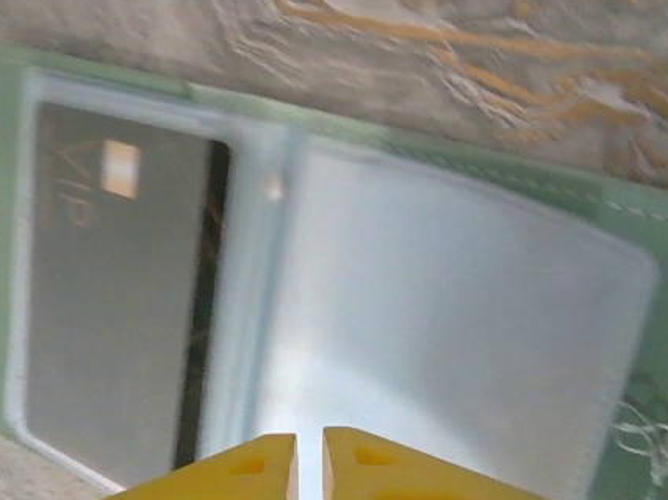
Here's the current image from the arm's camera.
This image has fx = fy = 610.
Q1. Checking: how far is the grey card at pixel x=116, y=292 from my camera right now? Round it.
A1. 15 cm

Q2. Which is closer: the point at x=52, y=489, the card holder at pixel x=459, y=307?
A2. The card holder at pixel x=459, y=307

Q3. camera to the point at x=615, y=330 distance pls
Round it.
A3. 10 cm

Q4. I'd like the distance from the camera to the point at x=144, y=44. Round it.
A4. 13 cm

